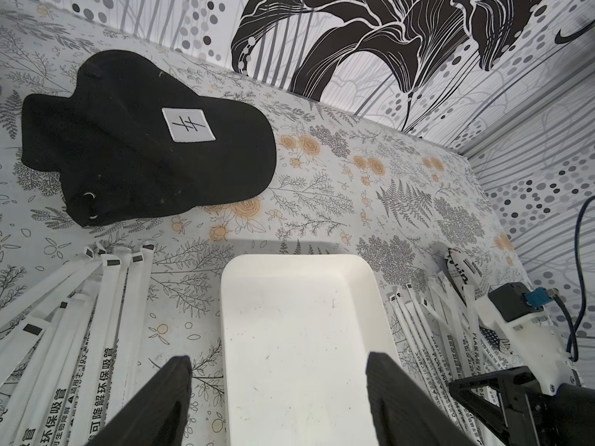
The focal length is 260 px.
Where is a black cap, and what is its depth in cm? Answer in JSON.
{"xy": [142, 148], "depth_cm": 21.9}
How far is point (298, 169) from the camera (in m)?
0.392
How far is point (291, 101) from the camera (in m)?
0.460
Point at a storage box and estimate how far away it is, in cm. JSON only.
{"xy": [296, 325], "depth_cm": 27.5}
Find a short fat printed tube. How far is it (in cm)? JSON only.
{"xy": [462, 274], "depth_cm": 40.3}
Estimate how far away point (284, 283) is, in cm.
29.0
